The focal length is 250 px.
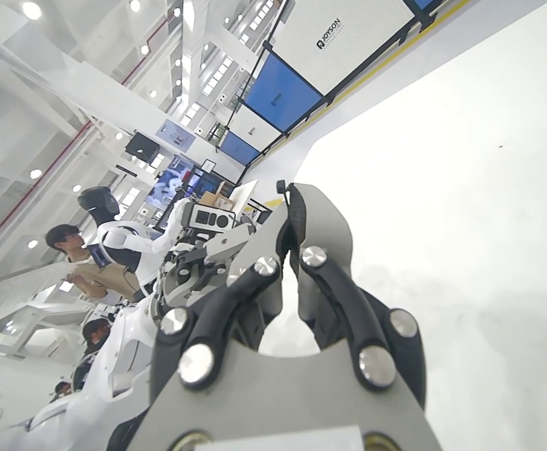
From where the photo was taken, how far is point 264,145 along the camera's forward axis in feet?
13.849

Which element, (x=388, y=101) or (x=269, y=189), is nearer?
(x=388, y=101)

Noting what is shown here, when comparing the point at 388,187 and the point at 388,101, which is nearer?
the point at 388,187

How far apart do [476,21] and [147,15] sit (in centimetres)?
674.1

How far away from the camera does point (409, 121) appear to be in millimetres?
357

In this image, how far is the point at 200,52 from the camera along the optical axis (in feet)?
19.147

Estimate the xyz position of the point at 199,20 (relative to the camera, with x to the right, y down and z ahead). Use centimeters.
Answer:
(-175.1, -500.4, 536.4)

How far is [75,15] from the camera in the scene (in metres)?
4.151

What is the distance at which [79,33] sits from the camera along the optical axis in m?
4.405

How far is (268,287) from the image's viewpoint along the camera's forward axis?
10.0 cm

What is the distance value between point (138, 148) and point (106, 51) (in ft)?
7.632

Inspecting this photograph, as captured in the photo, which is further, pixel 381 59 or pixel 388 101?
pixel 381 59

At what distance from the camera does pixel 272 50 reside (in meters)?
2.405

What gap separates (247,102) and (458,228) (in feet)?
12.154

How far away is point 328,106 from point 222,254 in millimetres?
2866

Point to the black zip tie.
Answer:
(282, 185)

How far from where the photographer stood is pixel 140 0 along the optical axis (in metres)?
4.863

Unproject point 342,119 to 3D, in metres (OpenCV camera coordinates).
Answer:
(0.678, -1.020, 2.094)
